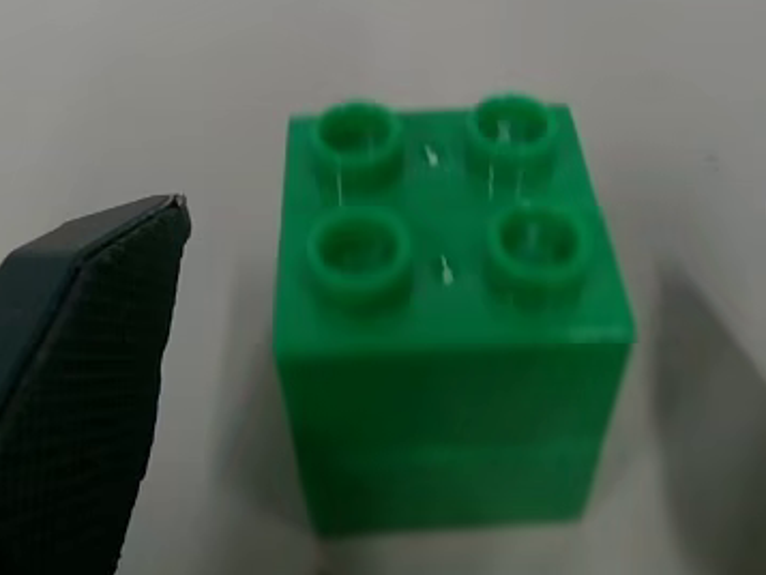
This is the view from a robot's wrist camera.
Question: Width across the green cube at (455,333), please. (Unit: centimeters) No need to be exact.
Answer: 3 centimeters

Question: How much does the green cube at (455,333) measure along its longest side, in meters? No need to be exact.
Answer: 0.05 meters

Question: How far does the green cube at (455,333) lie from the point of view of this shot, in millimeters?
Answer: 78 millimeters

